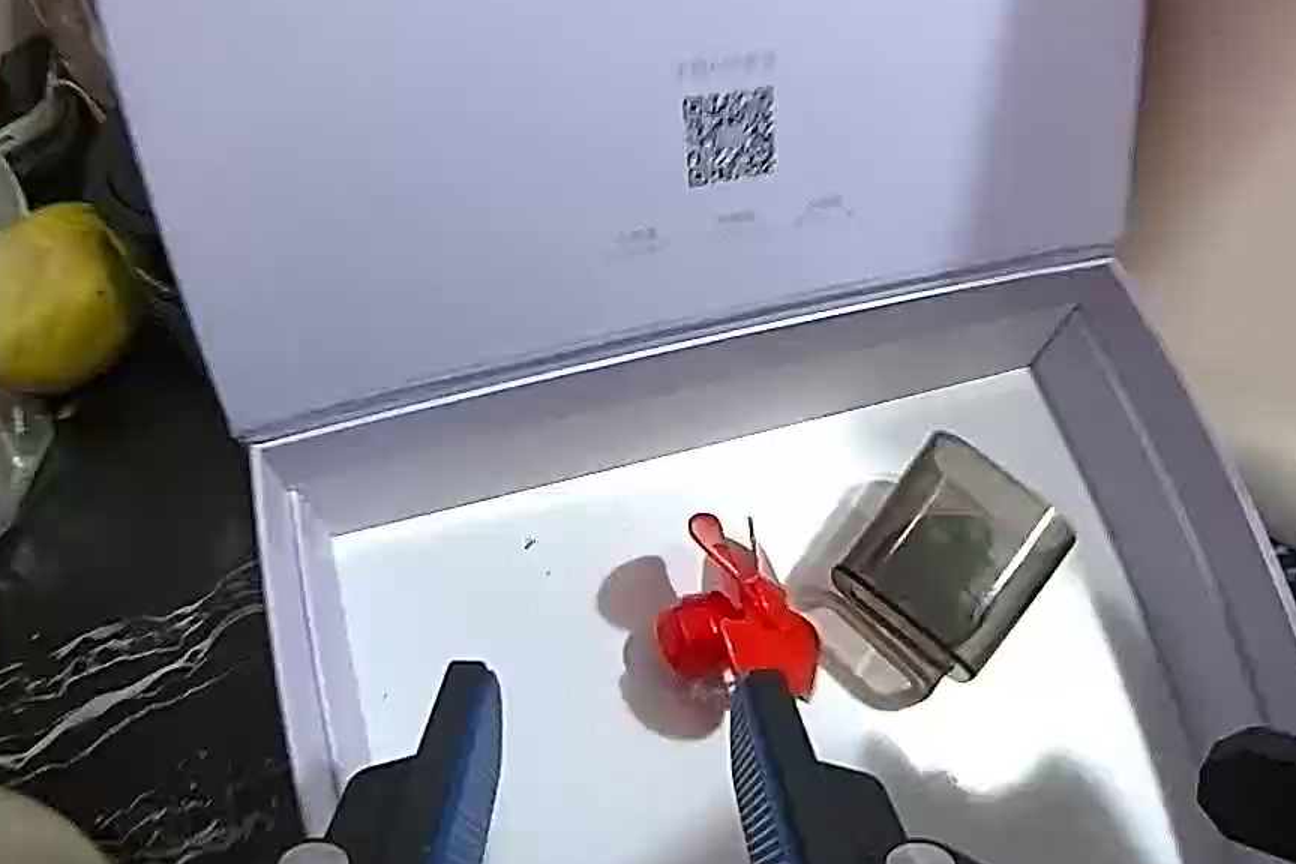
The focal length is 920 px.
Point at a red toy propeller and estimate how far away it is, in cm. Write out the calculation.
Location: (732, 624)
Edges: (687, 595), (821, 639)
Size in pixels = sqrt((821 - 687)^2 + (639 - 595)^2) = 141 px
Actual size ≈ 3.4 cm
Depth = focal length * actual size / size in pixels = 920 * 3.4 / 141 = 22.2 cm
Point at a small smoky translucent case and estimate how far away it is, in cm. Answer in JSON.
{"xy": [941, 585], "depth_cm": 20.1}
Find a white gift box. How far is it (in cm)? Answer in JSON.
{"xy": [299, 638], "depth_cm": 18.2}
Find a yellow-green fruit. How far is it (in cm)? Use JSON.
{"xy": [63, 294], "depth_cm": 22.3}
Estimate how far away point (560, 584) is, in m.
0.233
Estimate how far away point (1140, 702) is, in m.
0.220
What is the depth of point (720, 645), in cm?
20.6
